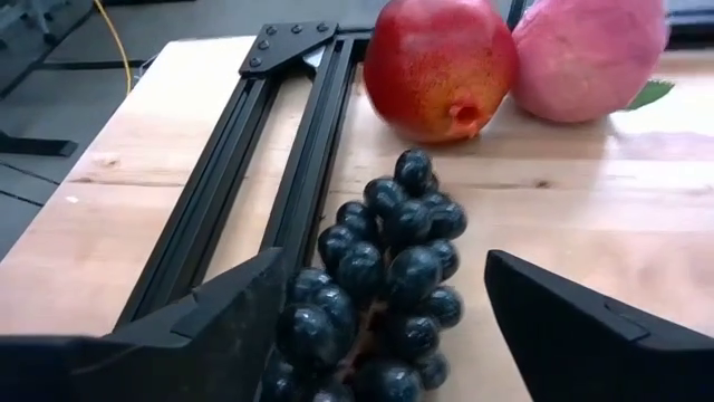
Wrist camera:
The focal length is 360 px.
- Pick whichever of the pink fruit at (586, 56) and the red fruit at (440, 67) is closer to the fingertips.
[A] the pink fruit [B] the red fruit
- [B]
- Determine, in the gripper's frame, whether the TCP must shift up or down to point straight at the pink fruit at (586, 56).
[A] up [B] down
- [A]
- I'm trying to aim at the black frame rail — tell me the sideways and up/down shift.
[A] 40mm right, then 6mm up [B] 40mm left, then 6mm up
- [B]
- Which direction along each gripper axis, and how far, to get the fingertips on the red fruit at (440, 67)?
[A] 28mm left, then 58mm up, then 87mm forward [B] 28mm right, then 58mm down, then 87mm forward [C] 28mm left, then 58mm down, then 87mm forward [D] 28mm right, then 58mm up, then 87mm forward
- [D]
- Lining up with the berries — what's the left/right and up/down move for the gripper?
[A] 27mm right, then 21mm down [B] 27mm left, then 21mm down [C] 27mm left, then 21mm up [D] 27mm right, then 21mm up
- [B]
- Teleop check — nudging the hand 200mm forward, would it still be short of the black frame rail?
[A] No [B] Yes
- [A]
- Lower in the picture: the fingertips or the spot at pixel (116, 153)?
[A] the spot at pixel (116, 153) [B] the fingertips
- [B]
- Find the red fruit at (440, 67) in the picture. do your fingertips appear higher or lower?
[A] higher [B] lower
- [B]
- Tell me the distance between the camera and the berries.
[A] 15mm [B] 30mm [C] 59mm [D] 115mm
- [D]
